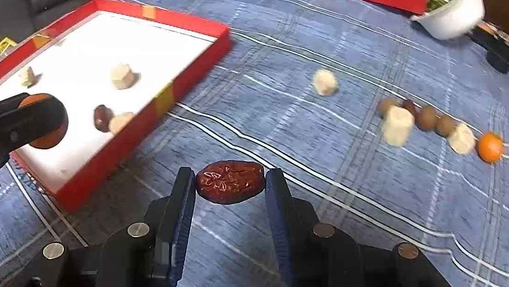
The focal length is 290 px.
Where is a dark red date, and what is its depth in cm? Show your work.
Position in the image: (223, 182)
Endpoints: (230, 160), (230, 203)
Size in the image = 203 - 160 = 43 px
Actual size ≈ 1.9 cm
Depth = focal length * actual size / size in the image = 290 * 1.9 / 43 = 12.8 cm
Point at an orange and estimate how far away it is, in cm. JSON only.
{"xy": [53, 138], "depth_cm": 14.5}
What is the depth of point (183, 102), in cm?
28.0
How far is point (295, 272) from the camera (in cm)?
6.7
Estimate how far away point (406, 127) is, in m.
0.213
